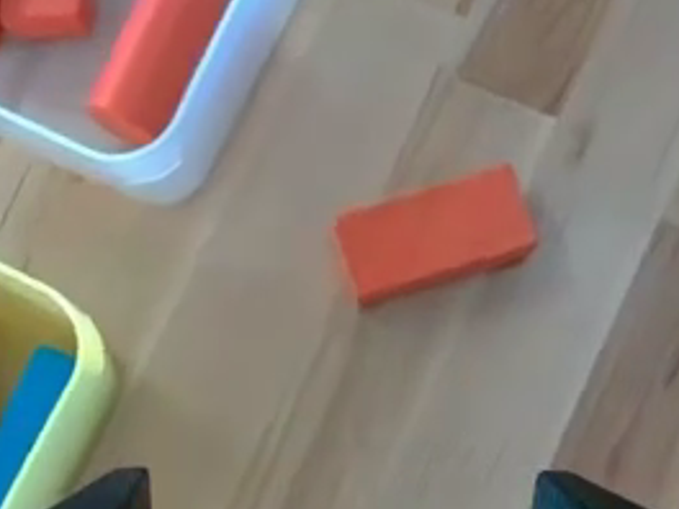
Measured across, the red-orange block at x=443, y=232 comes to 30 millimeters.
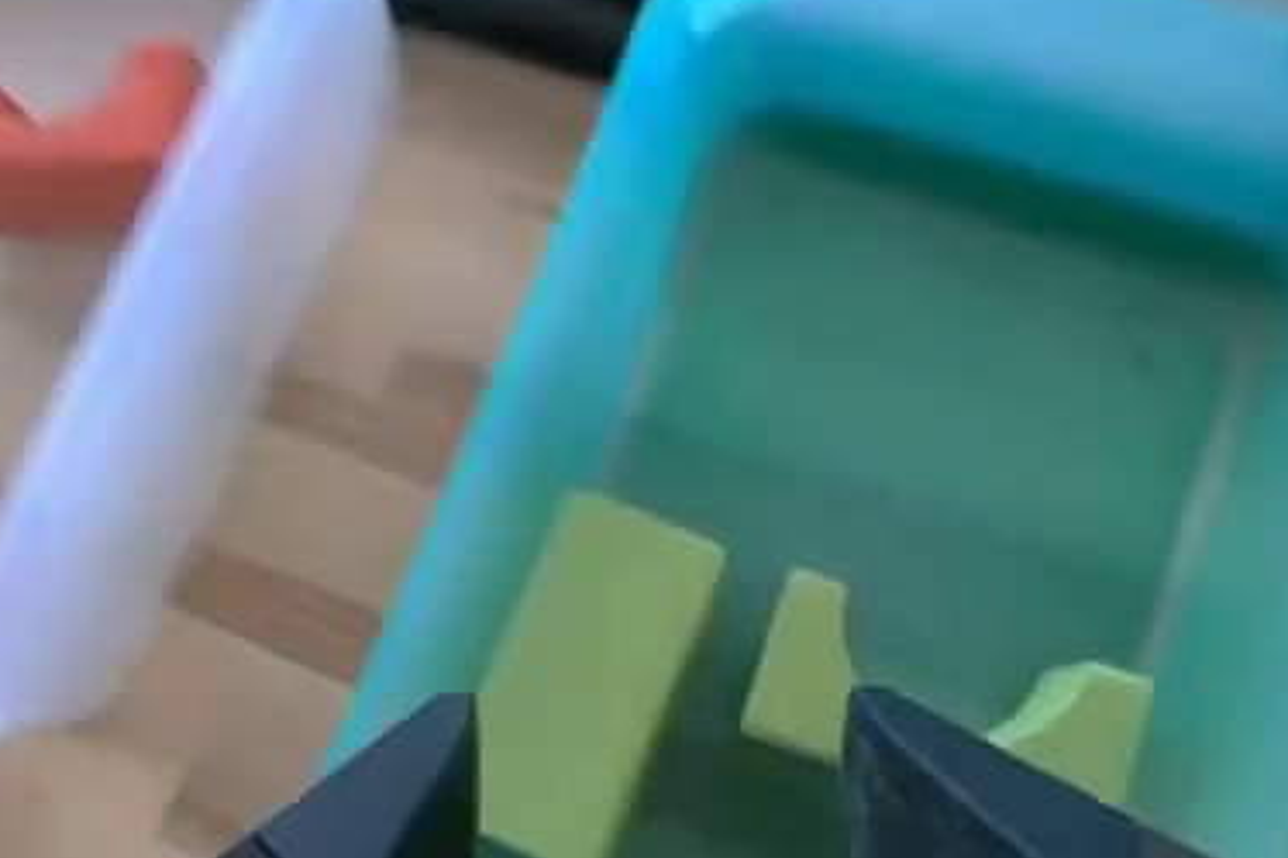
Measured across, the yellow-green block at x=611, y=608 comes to 31 millimeters.
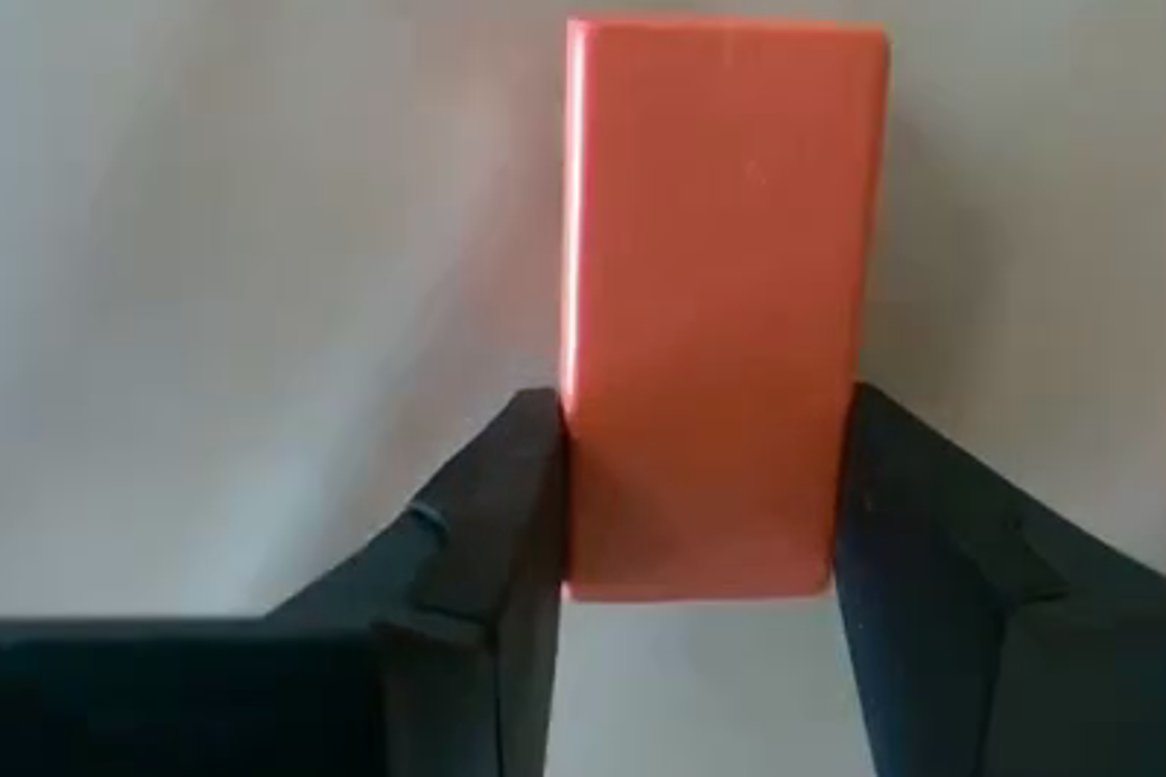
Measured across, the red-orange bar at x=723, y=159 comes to 28 millimeters.
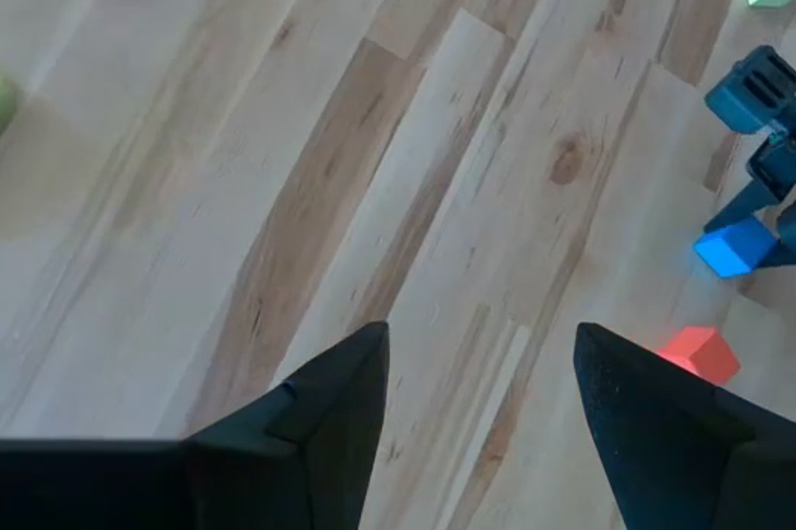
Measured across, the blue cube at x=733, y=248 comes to 41 millimeters.
